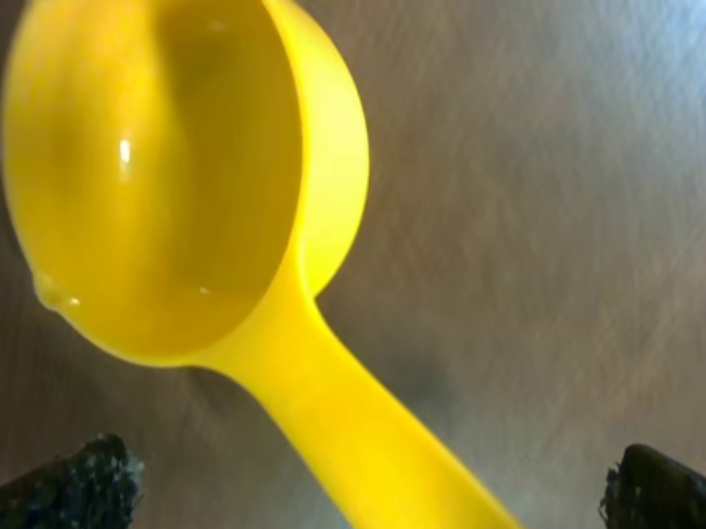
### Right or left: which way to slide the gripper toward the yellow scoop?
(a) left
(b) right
a

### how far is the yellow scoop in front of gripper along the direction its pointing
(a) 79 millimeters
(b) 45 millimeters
b

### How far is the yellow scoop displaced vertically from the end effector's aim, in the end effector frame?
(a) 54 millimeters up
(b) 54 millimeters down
a

